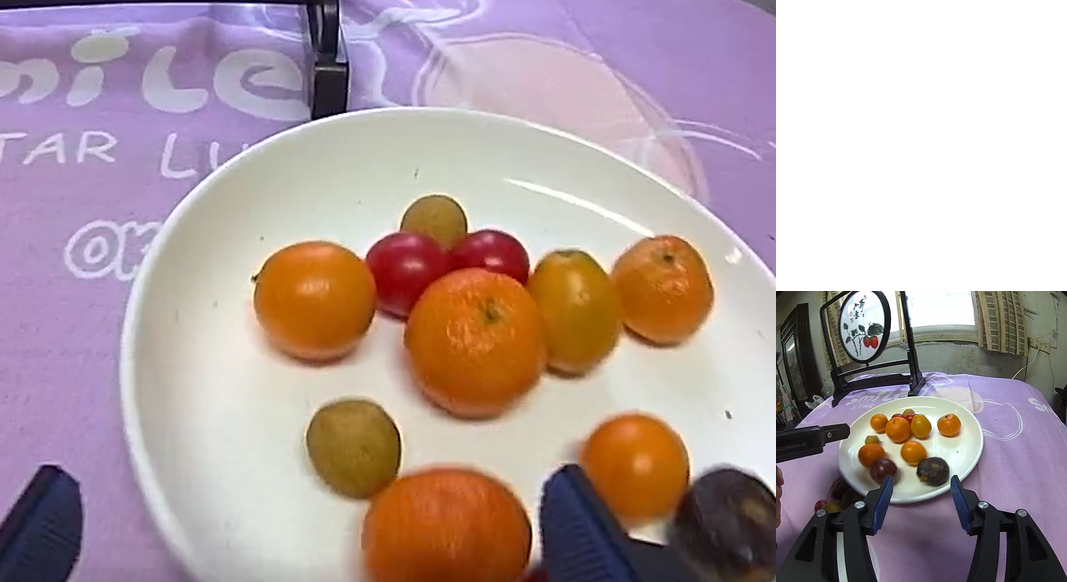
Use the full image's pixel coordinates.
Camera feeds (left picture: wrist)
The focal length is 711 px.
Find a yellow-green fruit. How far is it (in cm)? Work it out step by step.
Location: (352, 450)
Edge pixels: (318, 476), (390, 416)
Span in the image = sqrt((390 - 318)**2 + (476 - 416)**2) = 94 px
Physical span ~ 2.7 cm
Distance = focal length * physical span / span in the image = 711 * 2.7 / 94 = 20.4 cm
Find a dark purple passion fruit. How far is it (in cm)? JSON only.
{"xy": [732, 530], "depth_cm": 17.7}
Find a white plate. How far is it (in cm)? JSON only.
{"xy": [205, 459], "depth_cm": 19.8}
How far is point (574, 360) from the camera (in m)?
0.230
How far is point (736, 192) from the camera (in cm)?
32.3
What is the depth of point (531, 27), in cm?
40.0
